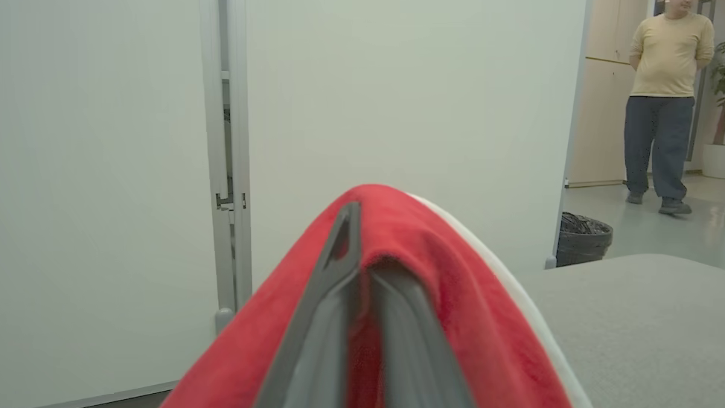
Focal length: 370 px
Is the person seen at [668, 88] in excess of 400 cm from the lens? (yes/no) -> no
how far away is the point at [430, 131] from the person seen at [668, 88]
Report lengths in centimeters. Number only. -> 234.0
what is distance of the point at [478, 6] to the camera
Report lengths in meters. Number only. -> 0.923
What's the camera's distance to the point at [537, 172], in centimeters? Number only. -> 113.2
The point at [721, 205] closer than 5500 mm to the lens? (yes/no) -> yes
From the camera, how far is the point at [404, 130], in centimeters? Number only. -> 91.6
